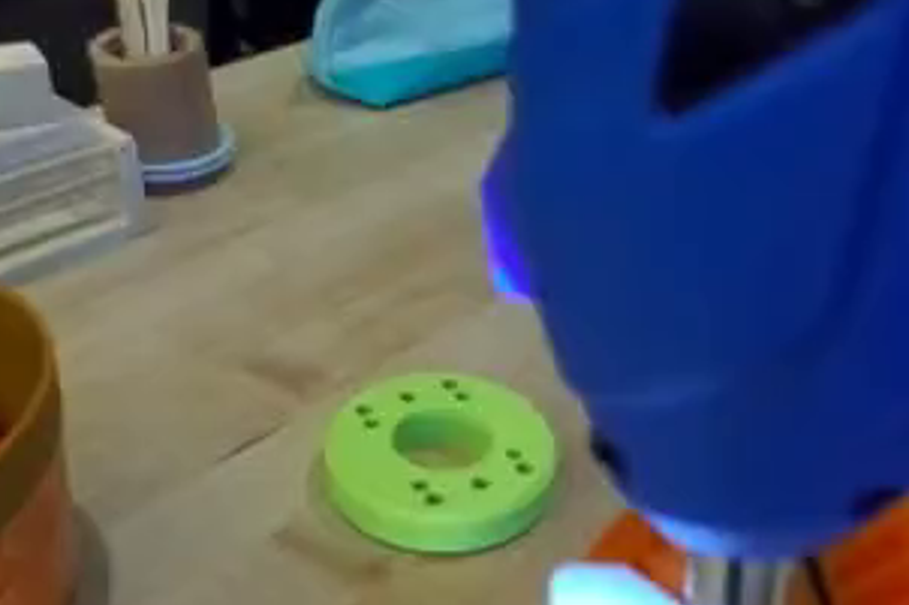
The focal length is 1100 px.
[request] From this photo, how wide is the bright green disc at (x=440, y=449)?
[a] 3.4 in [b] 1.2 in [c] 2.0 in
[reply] a
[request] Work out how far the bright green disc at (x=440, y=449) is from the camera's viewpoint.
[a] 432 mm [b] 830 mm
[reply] a
